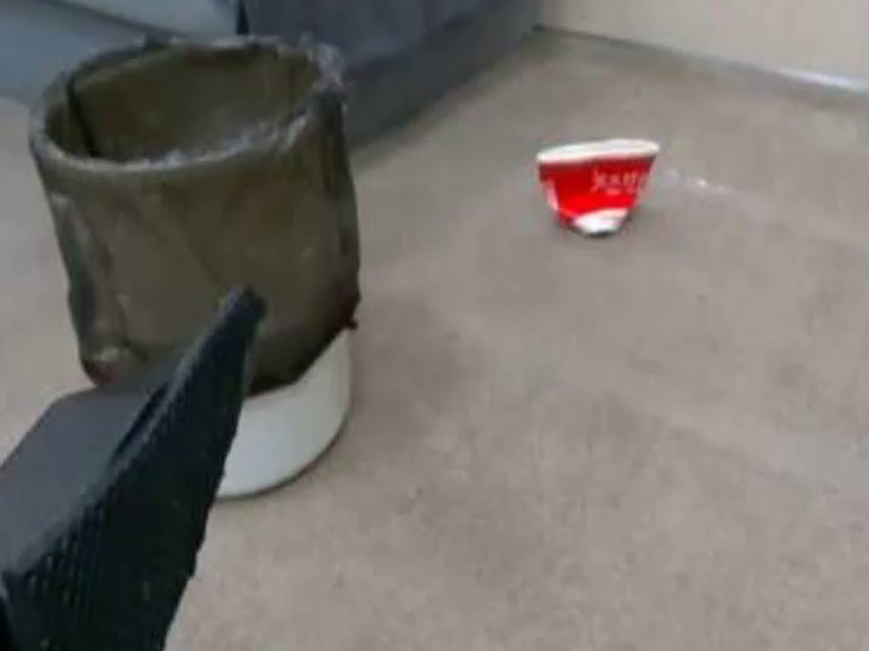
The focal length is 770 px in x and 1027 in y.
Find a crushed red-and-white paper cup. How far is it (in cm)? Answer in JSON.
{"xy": [596, 184], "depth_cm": 101.5}
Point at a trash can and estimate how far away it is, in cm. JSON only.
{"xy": [191, 160], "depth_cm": 53.5}
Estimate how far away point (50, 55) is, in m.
1.30
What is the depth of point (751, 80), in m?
1.45
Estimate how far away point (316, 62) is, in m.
0.68
